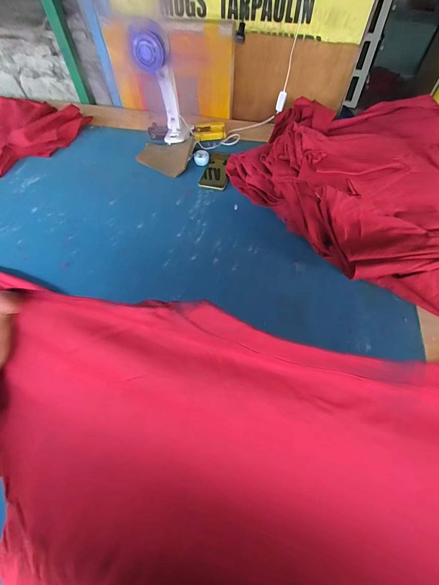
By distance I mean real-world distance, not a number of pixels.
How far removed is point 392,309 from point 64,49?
1318mm

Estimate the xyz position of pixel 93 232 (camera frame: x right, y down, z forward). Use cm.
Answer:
(-32.5, -15.6, 72.4)

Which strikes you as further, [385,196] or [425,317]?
[385,196]

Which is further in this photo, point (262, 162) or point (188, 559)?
point (262, 162)

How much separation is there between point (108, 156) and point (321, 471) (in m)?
0.925

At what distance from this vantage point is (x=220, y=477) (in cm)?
23.6

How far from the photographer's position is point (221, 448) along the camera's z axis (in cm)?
22.9

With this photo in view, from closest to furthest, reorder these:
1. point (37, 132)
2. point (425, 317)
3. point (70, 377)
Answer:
point (70, 377) < point (425, 317) < point (37, 132)

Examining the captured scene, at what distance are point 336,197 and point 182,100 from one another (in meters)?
0.777

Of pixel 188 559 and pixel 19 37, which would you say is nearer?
pixel 188 559

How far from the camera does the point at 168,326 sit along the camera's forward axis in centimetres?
20.7

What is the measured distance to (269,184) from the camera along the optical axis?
2.368 ft

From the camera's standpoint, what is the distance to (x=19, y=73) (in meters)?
1.134

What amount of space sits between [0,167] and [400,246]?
110.2 cm

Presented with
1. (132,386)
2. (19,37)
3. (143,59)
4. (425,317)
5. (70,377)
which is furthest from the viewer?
(19,37)

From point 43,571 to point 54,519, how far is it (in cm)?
7.7

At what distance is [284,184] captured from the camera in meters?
0.674

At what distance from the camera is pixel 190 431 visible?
22.8 cm

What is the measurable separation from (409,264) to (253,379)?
1.683ft

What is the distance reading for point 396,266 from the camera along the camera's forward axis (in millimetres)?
569

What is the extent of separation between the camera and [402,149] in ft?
2.286

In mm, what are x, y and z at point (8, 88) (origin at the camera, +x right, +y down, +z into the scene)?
(-890, -863, 1181)

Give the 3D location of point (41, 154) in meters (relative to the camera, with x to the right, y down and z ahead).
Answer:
(-0.569, -0.439, 0.892)
